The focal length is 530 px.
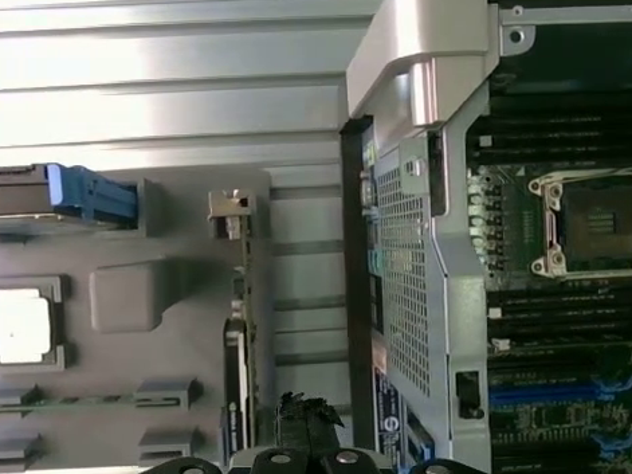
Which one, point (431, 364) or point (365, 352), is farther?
point (365, 352)

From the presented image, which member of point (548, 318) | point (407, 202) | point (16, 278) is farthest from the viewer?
point (548, 318)

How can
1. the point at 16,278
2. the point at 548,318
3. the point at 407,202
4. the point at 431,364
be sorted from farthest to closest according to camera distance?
the point at 548,318 > the point at 16,278 > the point at 407,202 > the point at 431,364

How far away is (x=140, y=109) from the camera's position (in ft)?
1.22

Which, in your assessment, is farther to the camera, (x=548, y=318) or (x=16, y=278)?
(x=548, y=318)

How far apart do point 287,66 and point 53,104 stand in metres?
0.17

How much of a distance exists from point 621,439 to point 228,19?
0.41m

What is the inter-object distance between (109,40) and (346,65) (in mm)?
169

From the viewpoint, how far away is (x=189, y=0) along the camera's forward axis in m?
0.37

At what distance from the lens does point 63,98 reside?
0.37 meters

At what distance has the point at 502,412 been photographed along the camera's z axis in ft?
1.23

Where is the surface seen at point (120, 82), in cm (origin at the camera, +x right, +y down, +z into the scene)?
(-13.9, -10.9, 36.9)

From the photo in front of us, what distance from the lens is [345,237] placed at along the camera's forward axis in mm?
365

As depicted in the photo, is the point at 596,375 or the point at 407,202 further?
the point at 596,375

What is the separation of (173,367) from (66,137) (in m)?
0.18

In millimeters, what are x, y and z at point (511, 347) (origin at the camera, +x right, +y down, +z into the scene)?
(134, 76, 369)

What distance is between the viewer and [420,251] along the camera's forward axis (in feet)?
0.81

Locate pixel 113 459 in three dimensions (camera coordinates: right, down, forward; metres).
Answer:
(-0.143, 0.158, 0.359)

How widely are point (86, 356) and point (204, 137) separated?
0.577 ft

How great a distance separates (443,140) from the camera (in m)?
0.23

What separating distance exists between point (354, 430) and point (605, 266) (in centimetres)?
21.0

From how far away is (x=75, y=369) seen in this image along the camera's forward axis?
0.36 meters

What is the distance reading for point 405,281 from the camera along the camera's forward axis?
27.7cm
